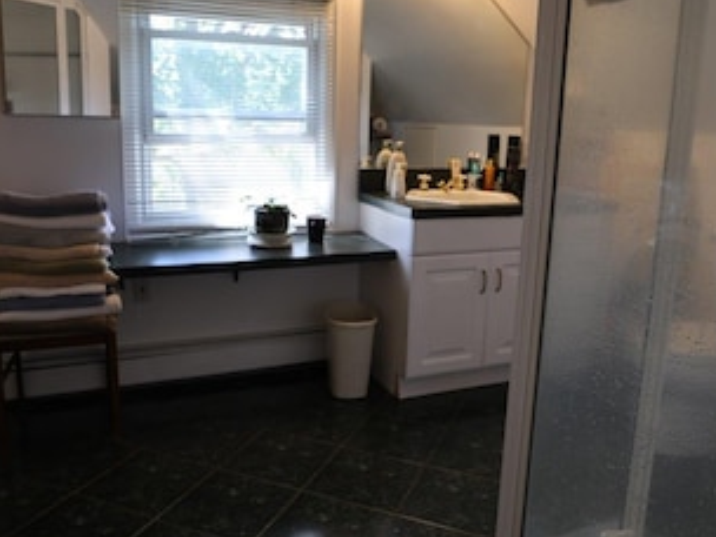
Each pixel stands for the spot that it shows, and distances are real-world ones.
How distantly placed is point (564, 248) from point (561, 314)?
118 mm

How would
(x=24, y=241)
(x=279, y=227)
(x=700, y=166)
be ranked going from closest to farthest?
(x=700, y=166), (x=24, y=241), (x=279, y=227)

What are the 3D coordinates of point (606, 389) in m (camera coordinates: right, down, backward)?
(0.42, 0.20, -1.03)

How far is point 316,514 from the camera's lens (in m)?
2.00

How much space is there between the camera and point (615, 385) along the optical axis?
3.34 ft

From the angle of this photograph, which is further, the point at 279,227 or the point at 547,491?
the point at 279,227

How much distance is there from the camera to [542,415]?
1136 millimetres

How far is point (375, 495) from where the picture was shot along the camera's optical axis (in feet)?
6.92

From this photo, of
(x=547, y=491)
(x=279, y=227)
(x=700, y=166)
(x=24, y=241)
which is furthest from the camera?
(x=279, y=227)

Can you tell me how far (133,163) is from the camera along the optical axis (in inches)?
107

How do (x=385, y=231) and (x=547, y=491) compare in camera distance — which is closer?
(x=547, y=491)

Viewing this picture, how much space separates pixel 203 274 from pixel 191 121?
69 centimetres

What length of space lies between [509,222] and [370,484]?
4.25 ft

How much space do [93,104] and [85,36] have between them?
270 millimetres

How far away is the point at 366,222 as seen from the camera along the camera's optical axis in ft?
10.1

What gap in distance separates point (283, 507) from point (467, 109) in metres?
2.10

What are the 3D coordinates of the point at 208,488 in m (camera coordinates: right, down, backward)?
(-0.51, 0.75, -2.13)

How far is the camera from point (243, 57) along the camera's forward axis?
9.15 feet

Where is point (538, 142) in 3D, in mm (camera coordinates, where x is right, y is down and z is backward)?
(317, -222, -1067)

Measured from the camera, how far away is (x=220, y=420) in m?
2.63

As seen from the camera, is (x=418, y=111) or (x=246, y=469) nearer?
(x=246, y=469)

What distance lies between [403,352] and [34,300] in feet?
4.88

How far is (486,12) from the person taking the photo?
3.06 m
